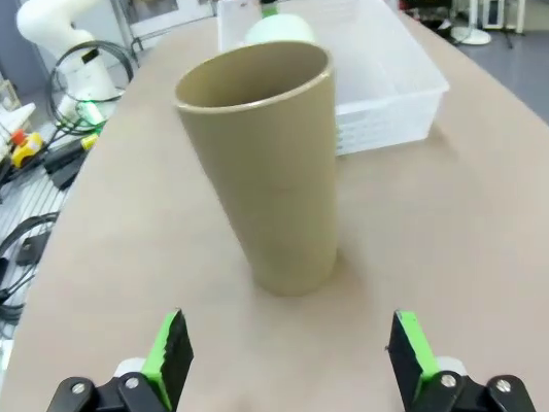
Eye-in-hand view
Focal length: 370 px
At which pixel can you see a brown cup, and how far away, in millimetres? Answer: [271, 179], 181 millimetres
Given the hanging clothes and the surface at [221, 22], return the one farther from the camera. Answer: Hanging clothes not visible
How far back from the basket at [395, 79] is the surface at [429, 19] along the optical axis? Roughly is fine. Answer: 2137 millimetres
